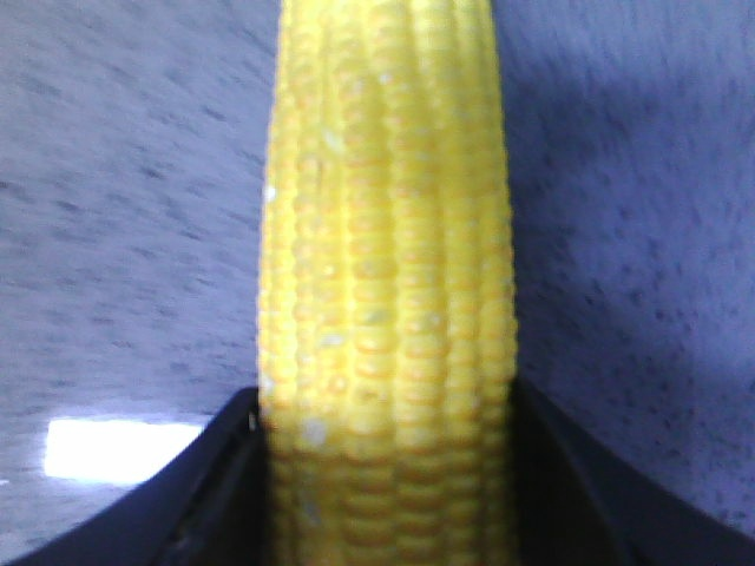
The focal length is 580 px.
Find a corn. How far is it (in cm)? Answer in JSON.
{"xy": [389, 324], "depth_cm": 8.5}
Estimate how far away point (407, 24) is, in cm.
9.4
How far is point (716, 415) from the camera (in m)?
0.166
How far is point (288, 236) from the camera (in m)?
0.095
